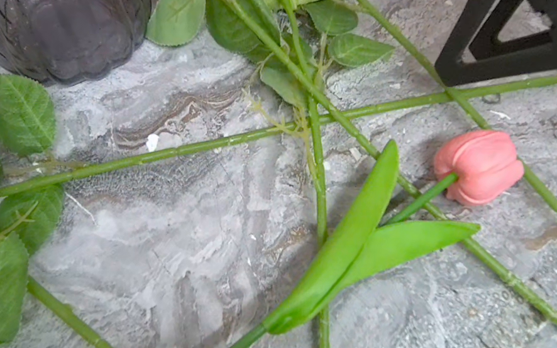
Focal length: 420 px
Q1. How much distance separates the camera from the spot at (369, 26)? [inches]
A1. 11.5 inches

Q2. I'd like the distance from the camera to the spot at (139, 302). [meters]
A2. 0.201 meters

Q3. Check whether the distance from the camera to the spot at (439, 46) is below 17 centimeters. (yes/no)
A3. no

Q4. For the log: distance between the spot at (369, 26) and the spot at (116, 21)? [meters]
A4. 0.166 meters

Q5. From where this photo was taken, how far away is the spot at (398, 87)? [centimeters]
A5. 27.0 centimeters

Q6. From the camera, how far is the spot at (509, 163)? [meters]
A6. 0.215 meters

